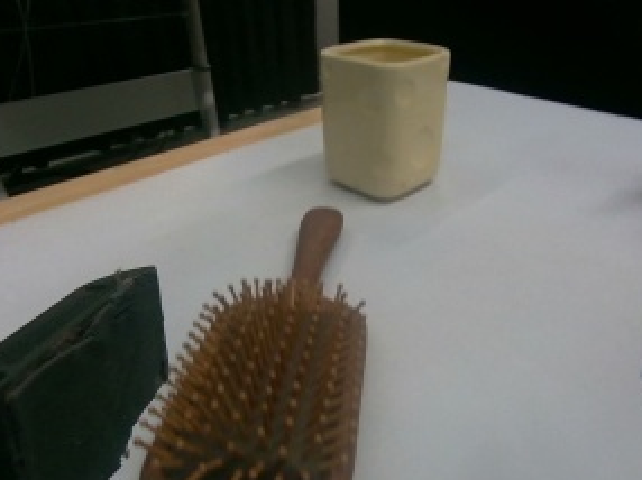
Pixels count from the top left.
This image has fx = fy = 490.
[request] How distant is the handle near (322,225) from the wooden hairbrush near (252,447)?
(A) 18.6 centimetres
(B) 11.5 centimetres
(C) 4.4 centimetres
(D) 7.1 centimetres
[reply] A
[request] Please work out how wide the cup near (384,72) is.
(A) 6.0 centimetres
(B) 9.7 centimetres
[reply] B
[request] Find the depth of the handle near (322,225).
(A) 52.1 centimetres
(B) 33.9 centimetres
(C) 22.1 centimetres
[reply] B
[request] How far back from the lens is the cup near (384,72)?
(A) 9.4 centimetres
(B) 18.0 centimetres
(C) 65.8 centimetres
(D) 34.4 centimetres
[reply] D
